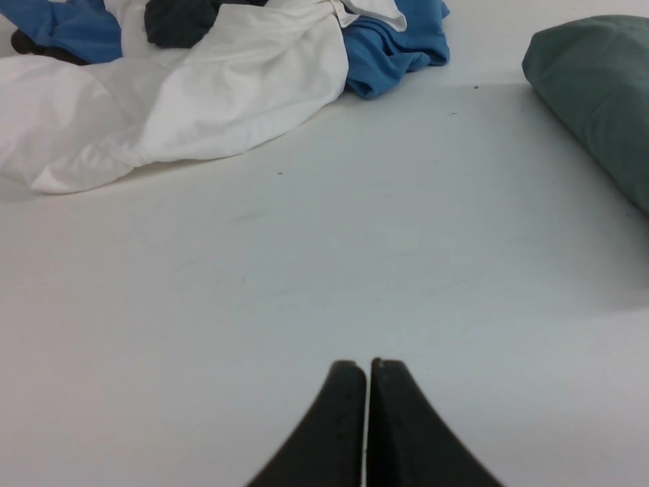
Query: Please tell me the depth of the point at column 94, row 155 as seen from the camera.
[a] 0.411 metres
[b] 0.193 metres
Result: a
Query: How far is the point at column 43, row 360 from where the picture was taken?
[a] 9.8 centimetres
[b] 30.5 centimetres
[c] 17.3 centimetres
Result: b
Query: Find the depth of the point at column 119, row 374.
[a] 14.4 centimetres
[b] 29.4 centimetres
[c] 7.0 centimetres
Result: b
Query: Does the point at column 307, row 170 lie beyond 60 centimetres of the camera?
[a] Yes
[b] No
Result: b
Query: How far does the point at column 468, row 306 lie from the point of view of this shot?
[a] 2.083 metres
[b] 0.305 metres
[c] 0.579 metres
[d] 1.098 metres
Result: b
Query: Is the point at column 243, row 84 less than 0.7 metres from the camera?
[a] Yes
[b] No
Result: a
